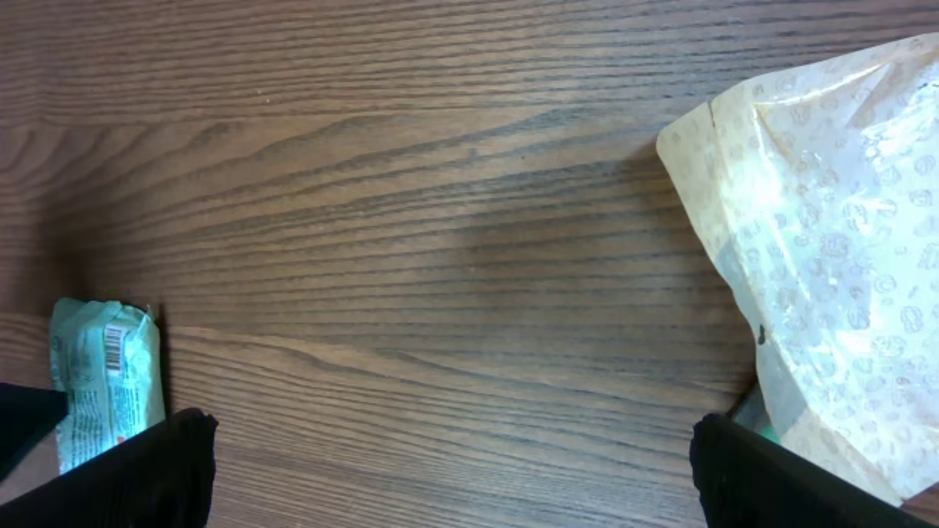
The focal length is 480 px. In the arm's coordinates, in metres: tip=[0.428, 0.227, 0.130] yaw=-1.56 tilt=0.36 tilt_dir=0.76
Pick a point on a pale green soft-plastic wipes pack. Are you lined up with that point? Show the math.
Pale green soft-plastic wipes pack: pixel (103, 332)
Where the gripper would land: (538, 291)
Gap right in the image ~ -0.250 m
Gap up in the image ~ -0.037 m
Image right, in the arm's axes = (cos(yaw), sin(yaw)) = (cos(-1.56), sin(-1.56)) = (0.011, -1.000)
Image up, in the arm's axes = (-sin(yaw), cos(yaw)) = (1.000, 0.011)
Move = gap right * image right + gap up * image up = -0.250 * (0.011, -1.000) + (-0.037) * (1.000, 0.011) = (-0.040, 0.250) m
New position = tip + move = (0.428, 0.227) + (-0.040, 0.250) = (0.388, 0.477) m
Length of the move = sqrt((-0.040)**2 + 0.250**2) = 0.253 m
Lined up (within 0.02 m)? 0.253 >= 0.02, so no
